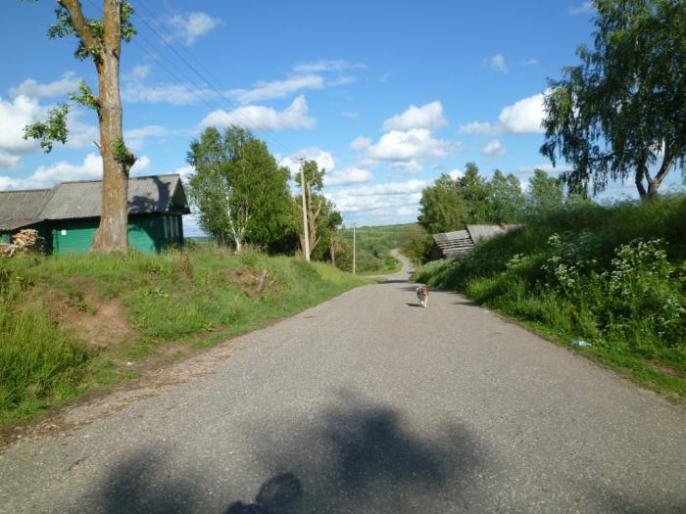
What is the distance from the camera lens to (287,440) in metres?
4.23

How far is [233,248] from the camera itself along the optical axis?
37.0 metres

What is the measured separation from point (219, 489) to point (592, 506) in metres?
2.55

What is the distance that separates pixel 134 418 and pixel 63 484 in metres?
1.45

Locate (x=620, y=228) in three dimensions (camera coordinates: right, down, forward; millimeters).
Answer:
(7337, -751, 12391)

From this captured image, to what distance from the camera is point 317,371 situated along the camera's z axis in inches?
265

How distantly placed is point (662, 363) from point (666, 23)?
14.7m

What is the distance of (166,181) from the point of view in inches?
1165

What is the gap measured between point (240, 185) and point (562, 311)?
27.5 meters

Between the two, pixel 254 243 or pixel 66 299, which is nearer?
pixel 66 299

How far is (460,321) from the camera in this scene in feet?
39.0

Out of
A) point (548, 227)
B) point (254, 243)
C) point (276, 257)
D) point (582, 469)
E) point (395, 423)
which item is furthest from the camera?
point (254, 243)

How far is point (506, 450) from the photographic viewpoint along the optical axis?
155 inches

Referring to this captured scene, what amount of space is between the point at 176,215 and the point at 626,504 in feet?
103

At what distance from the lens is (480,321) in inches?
468

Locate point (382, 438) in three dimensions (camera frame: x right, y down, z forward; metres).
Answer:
(0.36, 1.64, 4.24)

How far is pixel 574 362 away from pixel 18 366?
769 cm

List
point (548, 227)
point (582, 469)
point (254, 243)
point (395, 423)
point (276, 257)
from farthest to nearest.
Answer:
point (254, 243), point (276, 257), point (548, 227), point (395, 423), point (582, 469)

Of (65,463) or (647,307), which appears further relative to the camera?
(647,307)

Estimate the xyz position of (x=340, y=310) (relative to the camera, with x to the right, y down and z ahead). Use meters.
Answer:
(-0.08, 1.77, 15.42)

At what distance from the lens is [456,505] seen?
312 centimetres

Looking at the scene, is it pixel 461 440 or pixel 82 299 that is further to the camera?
pixel 82 299

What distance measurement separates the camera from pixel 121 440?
174 inches
